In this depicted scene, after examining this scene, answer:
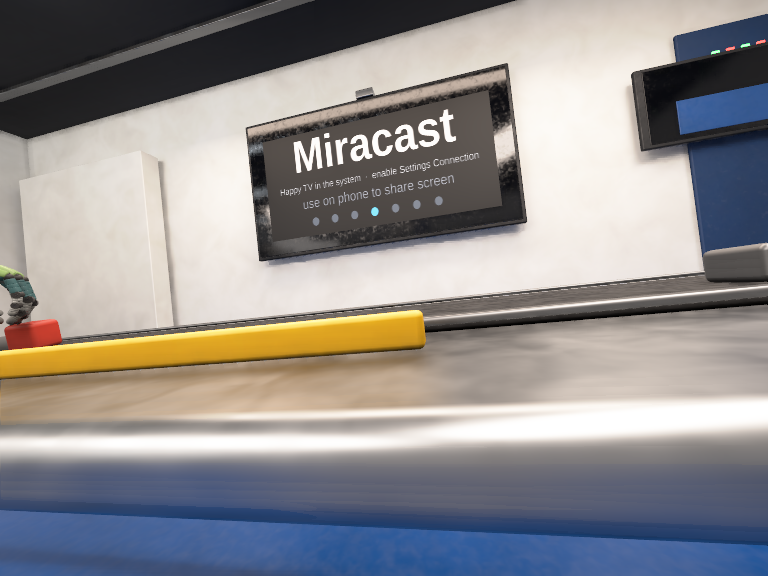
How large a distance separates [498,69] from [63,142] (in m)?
4.77

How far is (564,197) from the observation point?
7.959 ft

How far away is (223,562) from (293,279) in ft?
7.00

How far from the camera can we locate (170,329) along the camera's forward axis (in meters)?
1.01

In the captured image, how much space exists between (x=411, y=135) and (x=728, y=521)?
2.81 meters

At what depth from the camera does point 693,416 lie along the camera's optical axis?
0.340ft

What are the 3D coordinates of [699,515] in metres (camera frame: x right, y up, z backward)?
(0.101, -0.073, -0.096)

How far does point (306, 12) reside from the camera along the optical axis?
239.9 centimetres

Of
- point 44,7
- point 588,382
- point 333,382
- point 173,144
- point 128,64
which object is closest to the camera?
point 588,382

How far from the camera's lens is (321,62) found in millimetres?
2839

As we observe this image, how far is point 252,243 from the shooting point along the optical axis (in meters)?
2.99

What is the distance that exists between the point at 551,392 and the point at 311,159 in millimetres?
2963

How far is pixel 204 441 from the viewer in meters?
0.14

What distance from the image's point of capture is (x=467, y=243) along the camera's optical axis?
2576 millimetres

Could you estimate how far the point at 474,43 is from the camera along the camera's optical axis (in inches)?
100.91

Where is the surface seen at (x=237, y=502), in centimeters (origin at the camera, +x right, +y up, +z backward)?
(-6.3, -9.3, -12.9)

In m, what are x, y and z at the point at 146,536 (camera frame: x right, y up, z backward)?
(-0.998, -1.044, -1.255)

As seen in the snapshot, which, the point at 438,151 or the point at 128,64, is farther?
the point at 128,64

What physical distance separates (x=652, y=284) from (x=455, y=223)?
6.485ft

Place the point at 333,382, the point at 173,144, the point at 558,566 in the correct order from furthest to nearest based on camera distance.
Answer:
the point at 173,144
the point at 558,566
the point at 333,382

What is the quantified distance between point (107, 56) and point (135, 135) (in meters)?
0.84

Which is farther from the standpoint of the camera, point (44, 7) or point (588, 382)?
point (44, 7)

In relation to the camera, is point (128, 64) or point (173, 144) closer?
point (128, 64)
